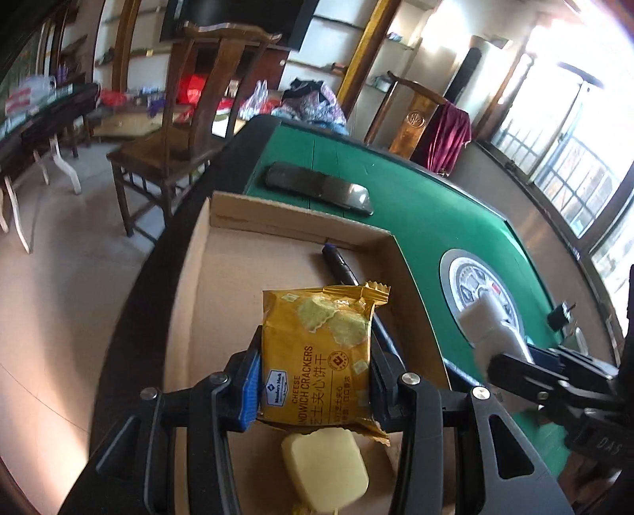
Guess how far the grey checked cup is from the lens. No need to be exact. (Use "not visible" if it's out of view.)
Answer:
not visible
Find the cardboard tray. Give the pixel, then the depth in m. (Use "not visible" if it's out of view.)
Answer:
(222, 285), 0.19 m
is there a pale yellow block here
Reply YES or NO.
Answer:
YES
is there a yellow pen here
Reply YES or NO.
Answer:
NO
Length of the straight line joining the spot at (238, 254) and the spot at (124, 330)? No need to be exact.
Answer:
0.12 m
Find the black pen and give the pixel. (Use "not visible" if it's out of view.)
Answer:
(341, 269)
